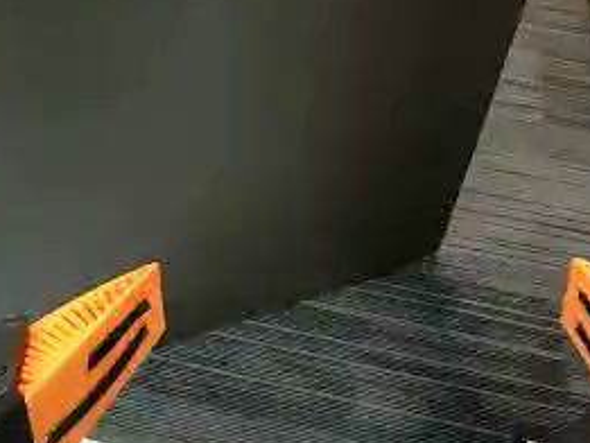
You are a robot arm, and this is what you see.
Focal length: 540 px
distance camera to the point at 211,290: 96.7 centimeters
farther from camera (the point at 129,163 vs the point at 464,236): the point at 464,236
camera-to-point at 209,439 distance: 98.7 centimeters
